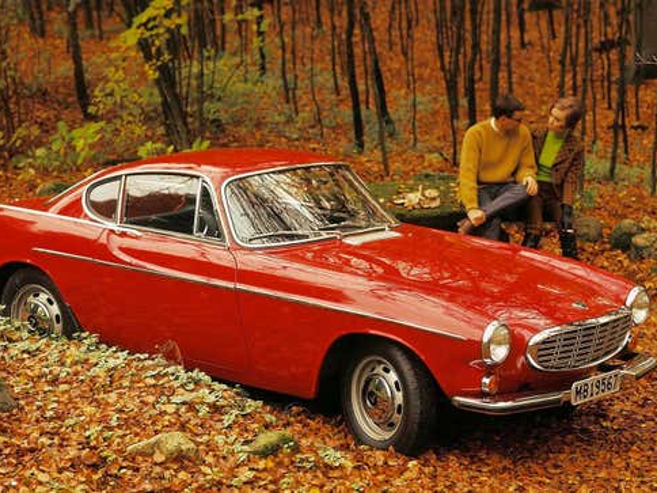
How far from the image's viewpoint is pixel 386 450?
19.7 ft

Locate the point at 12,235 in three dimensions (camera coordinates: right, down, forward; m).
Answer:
(-2.39, -0.08, 7.78)

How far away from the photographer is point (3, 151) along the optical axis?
53.7ft

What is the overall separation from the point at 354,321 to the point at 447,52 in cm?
2021

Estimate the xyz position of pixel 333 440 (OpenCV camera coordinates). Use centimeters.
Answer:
(3, 118, 632)

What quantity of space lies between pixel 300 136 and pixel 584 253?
8030 mm

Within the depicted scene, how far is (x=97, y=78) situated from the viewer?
22.3 m

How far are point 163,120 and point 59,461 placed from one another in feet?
41.5

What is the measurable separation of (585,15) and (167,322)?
13.1 m

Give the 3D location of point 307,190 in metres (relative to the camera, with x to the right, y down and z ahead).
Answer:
(-0.15, -0.39, 7.17)

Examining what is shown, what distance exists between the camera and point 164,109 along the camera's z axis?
15.9 m

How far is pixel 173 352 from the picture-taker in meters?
6.96

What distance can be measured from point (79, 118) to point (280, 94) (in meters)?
4.41

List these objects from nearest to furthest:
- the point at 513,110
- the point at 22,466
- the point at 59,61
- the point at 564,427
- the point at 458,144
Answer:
the point at 22,466, the point at 564,427, the point at 513,110, the point at 458,144, the point at 59,61

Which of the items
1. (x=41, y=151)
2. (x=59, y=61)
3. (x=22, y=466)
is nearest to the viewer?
(x=22, y=466)

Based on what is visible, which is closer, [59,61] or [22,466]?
[22,466]

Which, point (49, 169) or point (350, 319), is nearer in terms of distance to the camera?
point (350, 319)

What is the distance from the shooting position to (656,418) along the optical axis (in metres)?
7.12

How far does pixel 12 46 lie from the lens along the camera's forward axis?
16.9m

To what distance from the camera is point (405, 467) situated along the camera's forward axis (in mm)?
5845

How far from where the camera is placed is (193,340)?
684 cm

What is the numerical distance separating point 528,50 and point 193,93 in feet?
37.5

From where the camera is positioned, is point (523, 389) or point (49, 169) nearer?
point (523, 389)
